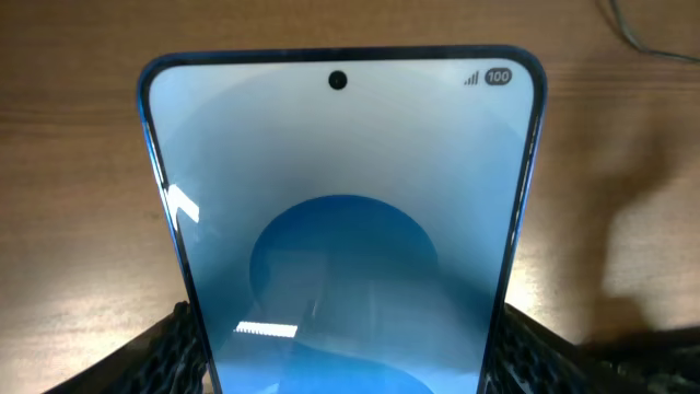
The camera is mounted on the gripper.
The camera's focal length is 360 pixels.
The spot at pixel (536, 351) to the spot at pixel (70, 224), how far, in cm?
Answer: 44.1
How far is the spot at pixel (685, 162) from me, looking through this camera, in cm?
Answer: 42.2
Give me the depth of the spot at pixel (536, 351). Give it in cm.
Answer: 7.3
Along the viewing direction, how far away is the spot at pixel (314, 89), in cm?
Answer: 6.7
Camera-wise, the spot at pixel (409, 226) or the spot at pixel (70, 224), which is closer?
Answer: spot at pixel (409, 226)
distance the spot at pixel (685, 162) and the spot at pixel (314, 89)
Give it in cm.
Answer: 54.2
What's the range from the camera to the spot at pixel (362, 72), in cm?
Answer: 6.5
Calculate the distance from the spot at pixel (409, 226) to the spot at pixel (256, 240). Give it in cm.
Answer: 3.5
